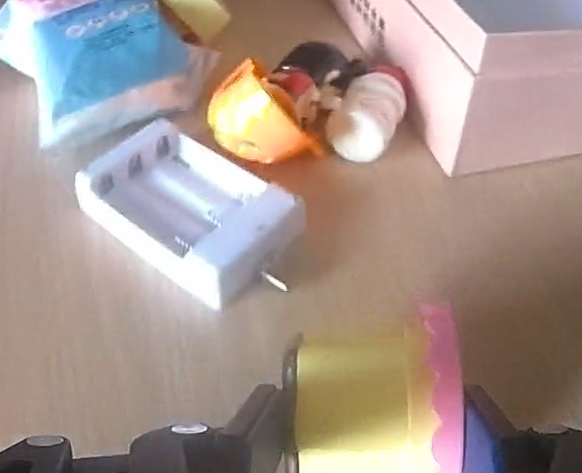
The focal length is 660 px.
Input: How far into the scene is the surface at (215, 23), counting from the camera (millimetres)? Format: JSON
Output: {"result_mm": 298}
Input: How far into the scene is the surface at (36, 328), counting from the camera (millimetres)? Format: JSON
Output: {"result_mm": 211}
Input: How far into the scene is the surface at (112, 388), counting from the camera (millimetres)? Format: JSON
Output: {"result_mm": 197}
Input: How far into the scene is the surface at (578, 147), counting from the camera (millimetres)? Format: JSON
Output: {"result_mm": 273}
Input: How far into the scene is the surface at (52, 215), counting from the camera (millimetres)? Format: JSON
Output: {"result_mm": 245}
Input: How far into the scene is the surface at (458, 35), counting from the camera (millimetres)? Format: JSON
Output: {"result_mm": 240}
